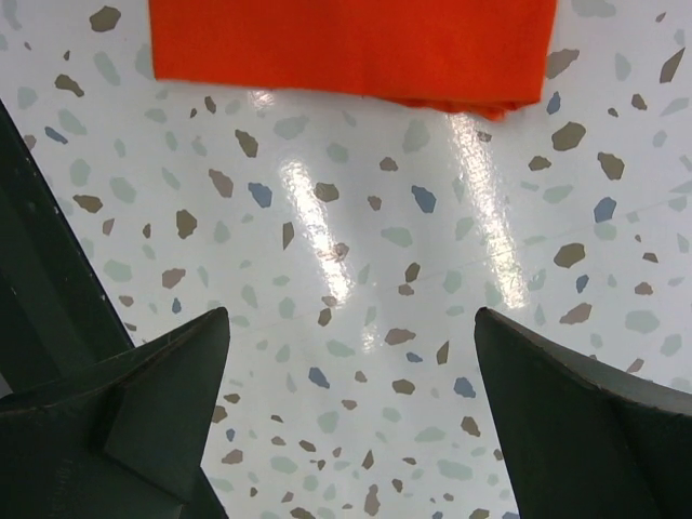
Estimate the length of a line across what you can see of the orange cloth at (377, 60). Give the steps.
Physical size ≈ 22.5 cm
Edge pixels: (154, 60), (545, 60)
Size in the image = 545 - 154 = 391 px
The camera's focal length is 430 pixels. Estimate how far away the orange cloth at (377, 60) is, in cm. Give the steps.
Depth = focal length · physical size / size in the image = 430 · 22.5 / 391 = 24.7 cm
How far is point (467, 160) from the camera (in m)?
0.252
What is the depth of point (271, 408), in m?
0.317
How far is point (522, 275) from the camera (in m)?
0.268
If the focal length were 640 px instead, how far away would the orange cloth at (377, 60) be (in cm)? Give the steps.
Depth = focal length · physical size / size in the image = 640 · 22.5 / 391 = 36.8 cm
